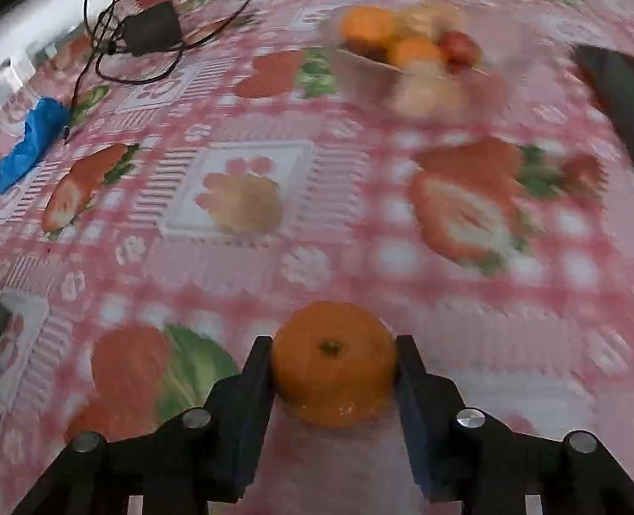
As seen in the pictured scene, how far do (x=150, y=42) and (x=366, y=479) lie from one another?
450 mm

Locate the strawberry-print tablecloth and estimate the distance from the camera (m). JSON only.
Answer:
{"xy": [453, 259], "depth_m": 0.146}

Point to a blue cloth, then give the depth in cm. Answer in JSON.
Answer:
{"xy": [27, 142], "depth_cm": 27.7}

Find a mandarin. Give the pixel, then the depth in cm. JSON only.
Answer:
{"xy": [332, 381], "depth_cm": 9.4}

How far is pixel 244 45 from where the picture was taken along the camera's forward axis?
305mm

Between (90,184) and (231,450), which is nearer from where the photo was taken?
(231,450)

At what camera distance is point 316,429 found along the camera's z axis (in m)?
0.119

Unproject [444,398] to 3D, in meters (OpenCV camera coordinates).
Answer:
(0.031, 0.035, 0.085)

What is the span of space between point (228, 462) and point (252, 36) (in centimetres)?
35.8

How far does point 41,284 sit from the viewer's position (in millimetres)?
184

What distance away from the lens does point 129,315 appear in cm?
15.9

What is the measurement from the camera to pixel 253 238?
0.563 feet

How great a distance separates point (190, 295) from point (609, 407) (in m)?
0.175

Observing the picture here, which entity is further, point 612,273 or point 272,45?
point 272,45

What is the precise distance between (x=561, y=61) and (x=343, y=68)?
189mm

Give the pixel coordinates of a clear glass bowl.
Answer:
(497, 74)

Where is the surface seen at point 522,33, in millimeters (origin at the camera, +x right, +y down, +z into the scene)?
(121, -133, 172)

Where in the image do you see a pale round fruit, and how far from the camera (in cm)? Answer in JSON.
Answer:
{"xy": [248, 203], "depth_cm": 18.5}

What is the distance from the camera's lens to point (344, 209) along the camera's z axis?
0.563ft

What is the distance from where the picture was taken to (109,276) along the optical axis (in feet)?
0.576

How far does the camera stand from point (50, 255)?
0.644 feet

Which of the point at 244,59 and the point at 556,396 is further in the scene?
the point at 244,59
